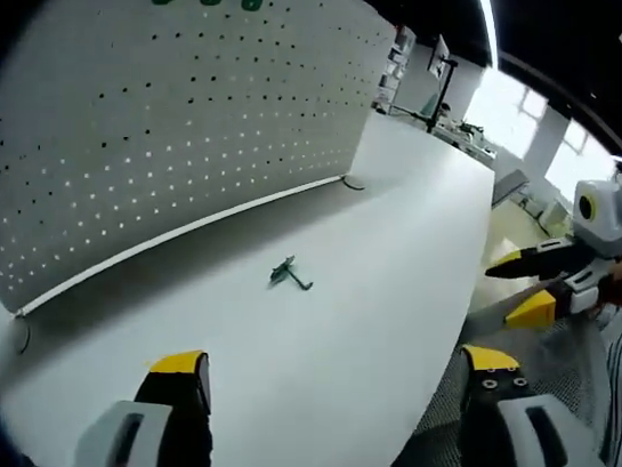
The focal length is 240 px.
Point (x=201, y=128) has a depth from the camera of 0.246 m.
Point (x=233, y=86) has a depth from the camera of 0.238 m.
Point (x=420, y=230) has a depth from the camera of 0.447 m.
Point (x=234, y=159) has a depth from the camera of 0.310 m.
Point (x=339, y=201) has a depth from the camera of 0.461 m.
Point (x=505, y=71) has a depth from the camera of 2.790 m.
